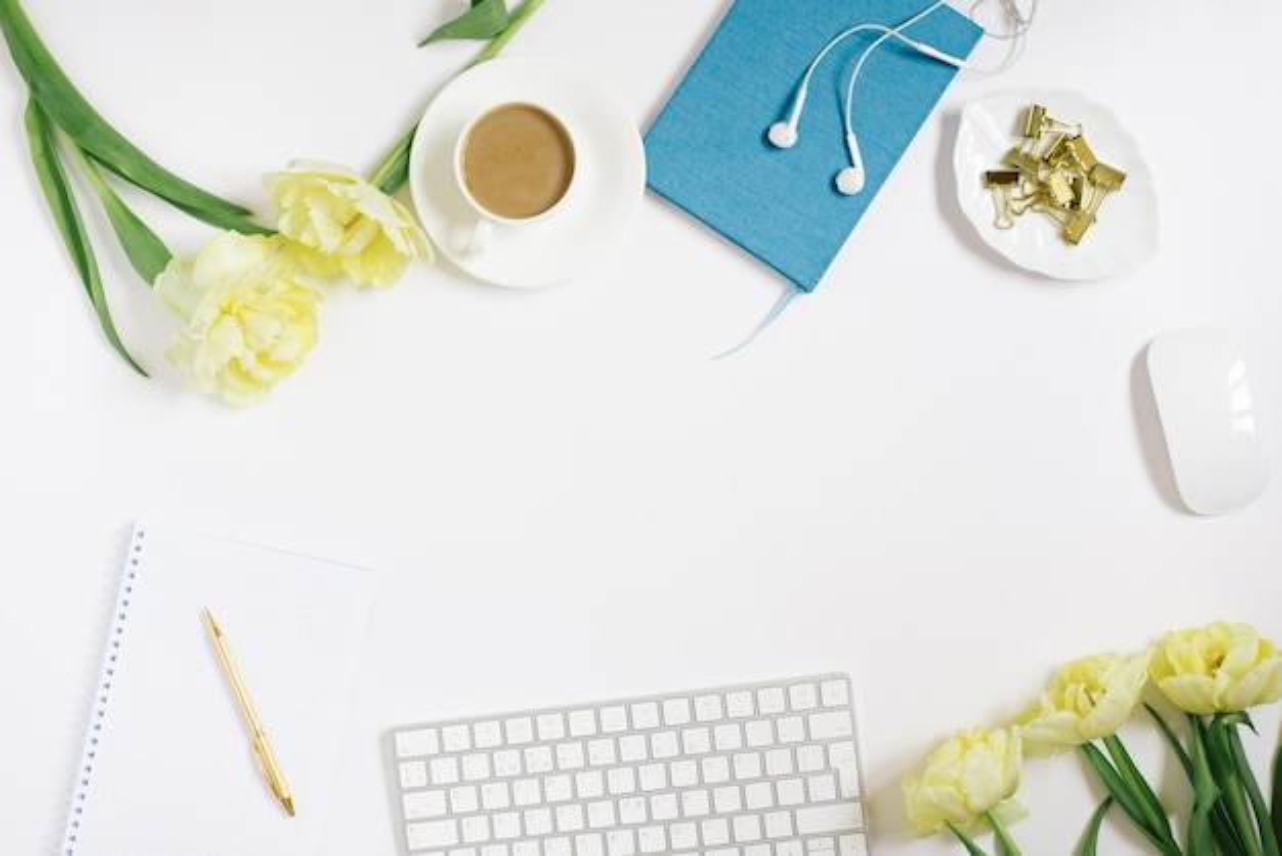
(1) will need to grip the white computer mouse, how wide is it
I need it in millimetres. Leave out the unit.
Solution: 59
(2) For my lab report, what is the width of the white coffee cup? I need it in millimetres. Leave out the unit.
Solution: 71
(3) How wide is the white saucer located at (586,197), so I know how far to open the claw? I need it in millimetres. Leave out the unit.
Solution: 138
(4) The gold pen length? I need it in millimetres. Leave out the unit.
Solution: 132
